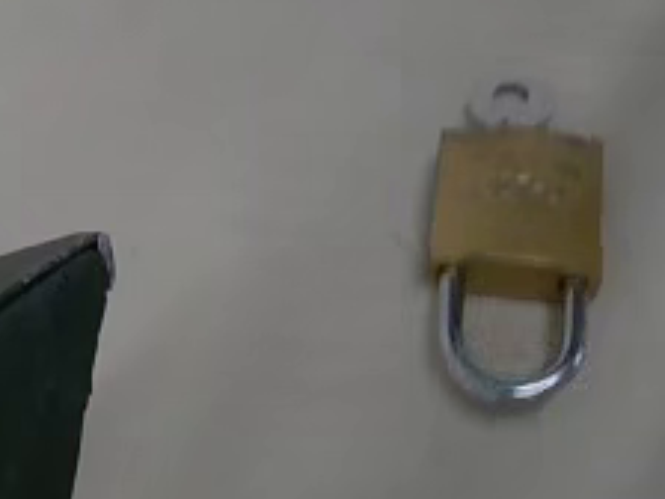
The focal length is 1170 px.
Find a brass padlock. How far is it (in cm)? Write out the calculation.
Location: (515, 185)
Edges: (428, 243), (601, 243)
Apparent span = 601 - 428 = 173 px
Physical span ~ 2.3 cm
Depth = focal length * physical span / apparent span = 1170 * 2.3 / 173 = 15.6 cm
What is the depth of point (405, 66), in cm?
17.4
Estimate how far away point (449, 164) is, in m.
0.16
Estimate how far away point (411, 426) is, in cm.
14.0
